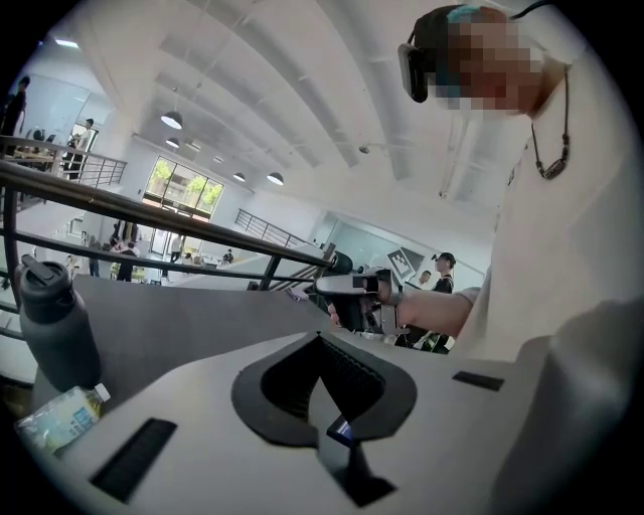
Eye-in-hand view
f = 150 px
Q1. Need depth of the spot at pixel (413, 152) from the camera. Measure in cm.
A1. The z-distance from the camera to the spot at pixel (413, 152) is 209.7 centimeters.

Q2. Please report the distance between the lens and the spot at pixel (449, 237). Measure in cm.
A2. The spot at pixel (449, 237) is at a depth of 284.5 centimeters.

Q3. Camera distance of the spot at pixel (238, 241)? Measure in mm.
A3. Seen from the camera, the spot at pixel (238, 241) lies at a depth of 680 millimeters.

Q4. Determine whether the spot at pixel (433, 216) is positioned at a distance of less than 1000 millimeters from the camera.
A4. no

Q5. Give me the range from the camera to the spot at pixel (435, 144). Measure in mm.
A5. Seen from the camera, the spot at pixel (435, 144) lies at a depth of 1722 millimeters.

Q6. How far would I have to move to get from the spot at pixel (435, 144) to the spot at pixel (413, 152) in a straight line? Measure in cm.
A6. The estimated distance from the spot at pixel (413, 152) to the spot at pixel (435, 144) is 42.5 centimeters.

